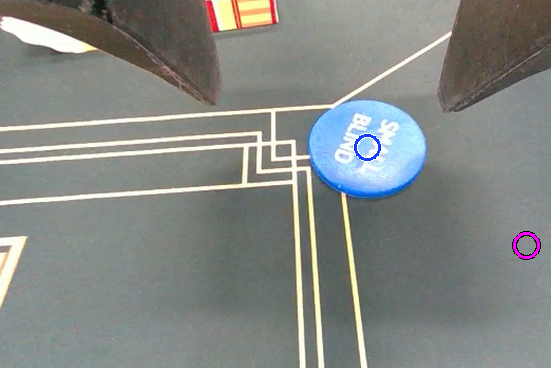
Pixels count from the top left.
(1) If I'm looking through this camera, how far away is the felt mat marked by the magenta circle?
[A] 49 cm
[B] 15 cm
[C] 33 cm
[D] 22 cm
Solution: B
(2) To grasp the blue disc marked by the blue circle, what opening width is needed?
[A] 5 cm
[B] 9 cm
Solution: A
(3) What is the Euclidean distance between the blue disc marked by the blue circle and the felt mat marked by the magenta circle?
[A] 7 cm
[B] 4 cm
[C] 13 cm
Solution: A
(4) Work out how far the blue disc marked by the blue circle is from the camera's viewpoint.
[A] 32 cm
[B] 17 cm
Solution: B
